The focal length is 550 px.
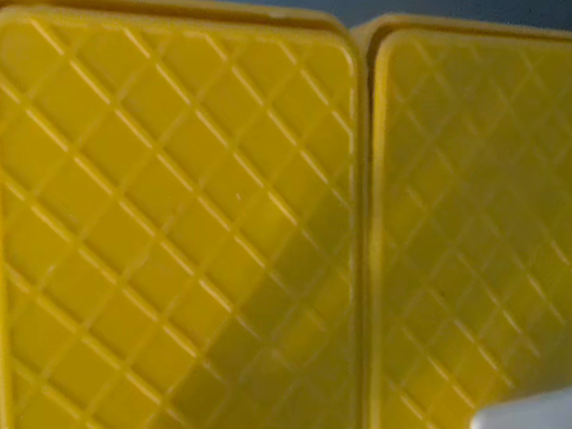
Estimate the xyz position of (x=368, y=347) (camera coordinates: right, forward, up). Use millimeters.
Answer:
(16, 114, -25)

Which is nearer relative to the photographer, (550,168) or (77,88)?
(77,88)

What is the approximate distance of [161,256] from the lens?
9.2cm

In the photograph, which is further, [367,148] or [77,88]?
[367,148]

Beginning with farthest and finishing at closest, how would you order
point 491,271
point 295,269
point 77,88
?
point 491,271 > point 295,269 > point 77,88

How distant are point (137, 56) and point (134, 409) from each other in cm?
5.6

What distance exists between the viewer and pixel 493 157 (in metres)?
0.125

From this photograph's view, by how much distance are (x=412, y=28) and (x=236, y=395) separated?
0.073 m

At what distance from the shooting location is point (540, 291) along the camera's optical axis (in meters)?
0.135

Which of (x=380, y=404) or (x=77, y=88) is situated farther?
(x=380, y=404)

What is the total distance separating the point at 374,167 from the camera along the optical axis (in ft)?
0.368

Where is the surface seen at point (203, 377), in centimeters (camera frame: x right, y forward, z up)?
(-1.5, 9.7, -2.7)

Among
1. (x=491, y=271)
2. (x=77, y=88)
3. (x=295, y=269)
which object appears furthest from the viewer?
(x=491, y=271)

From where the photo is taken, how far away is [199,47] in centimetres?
9.3

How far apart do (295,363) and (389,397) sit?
2.3 cm

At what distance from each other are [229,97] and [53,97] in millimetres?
29

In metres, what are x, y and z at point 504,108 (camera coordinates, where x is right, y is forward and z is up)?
(0.044, 0.125, 0.020)

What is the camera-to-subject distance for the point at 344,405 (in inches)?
4.40

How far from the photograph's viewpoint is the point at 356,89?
10.7cm

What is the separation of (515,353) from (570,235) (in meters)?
0.029

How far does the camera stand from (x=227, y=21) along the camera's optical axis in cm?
9.7

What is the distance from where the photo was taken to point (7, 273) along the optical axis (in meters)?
0.082

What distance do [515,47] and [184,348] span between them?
0.292 ft
